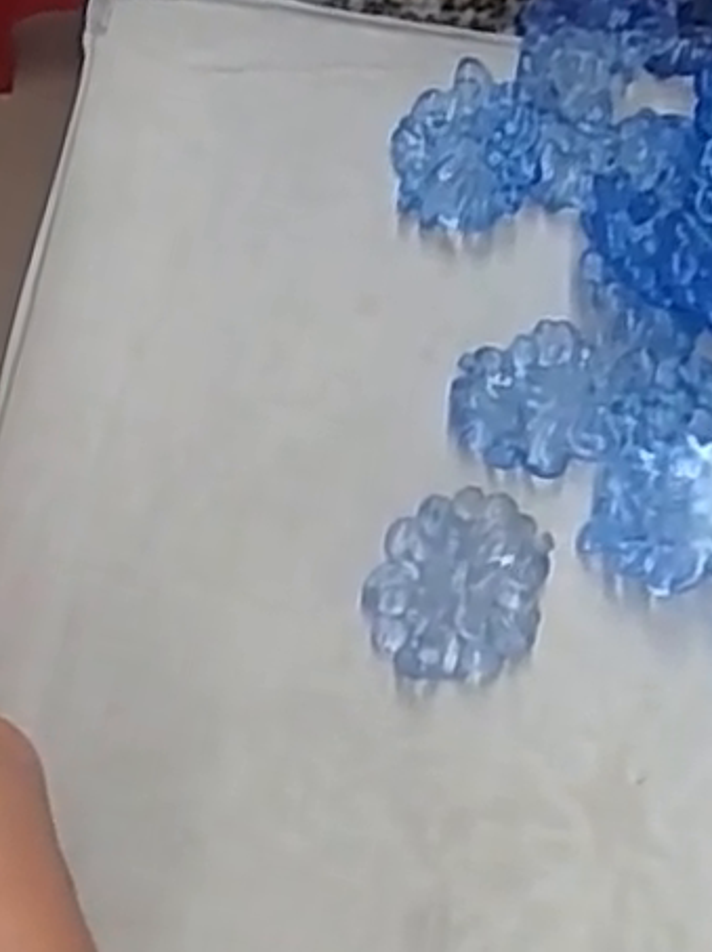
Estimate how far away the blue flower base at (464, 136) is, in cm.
28.8
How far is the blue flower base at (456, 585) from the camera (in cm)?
24.5
